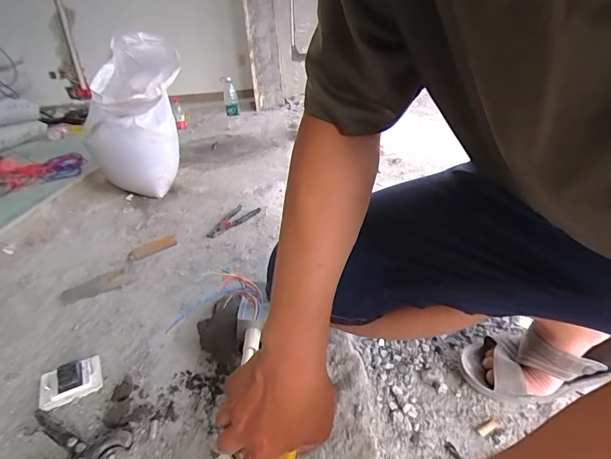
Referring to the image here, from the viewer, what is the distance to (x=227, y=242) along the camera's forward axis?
958 mm

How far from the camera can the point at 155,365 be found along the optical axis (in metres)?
0.589

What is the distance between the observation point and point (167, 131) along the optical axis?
1314 mm

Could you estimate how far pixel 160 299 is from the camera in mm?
746

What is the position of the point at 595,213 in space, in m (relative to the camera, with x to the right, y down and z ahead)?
(0.169, -0.009, 0.212)

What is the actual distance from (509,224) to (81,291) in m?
0.825

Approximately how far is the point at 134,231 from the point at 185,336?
523 millimetres

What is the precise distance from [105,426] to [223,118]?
2.169 m

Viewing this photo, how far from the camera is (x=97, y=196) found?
1.308m

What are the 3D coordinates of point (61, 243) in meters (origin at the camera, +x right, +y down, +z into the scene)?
(-0.687, 0.040, 1.026)

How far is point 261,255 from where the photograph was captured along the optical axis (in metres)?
0.883

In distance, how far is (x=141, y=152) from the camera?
124.6 centimetres

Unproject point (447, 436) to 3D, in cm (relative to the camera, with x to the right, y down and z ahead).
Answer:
(18.7, 27.2, 47.9)

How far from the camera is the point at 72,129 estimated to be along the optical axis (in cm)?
214.9

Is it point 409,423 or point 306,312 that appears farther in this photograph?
point 409,423

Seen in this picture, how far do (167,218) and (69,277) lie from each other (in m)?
0.336

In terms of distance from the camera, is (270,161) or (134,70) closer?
(134,70)

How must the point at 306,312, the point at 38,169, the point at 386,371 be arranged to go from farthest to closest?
the point at 38,169, the point at 386,371, the point at 306,312

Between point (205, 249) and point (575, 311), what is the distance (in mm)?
782

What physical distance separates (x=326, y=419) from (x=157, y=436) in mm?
287

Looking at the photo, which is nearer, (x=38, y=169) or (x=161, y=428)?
(x=161, y=428)

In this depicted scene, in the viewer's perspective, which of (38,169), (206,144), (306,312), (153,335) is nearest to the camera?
(306,312)

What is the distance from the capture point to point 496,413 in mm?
506
